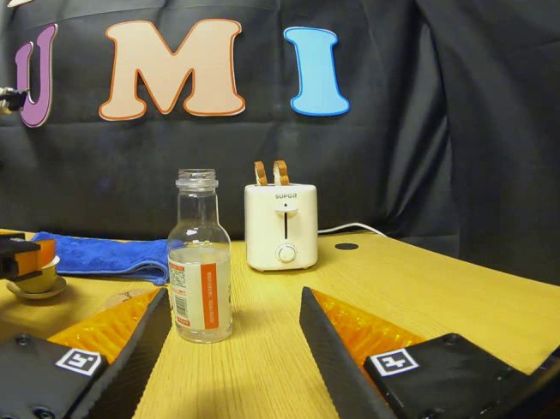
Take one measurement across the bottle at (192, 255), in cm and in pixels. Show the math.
Physical size ≈ 6.2 cm
Edges: (167, 256), (229, 255)
Size in the image = √((229 - 167)² + (256 - 255)²) = 62 px
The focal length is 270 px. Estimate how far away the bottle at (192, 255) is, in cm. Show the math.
Distance from the camera = focal length · physical size / size in the image = 270 · 6.2 / 62 = 27.0 cm
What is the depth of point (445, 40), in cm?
63.1
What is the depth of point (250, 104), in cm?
70.9
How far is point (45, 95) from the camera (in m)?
0.624
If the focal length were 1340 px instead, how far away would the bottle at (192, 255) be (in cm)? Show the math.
Distance from the camera = focal length · physical size / size in the image = 1340 · 6.2 / 62 = 134.0 cm
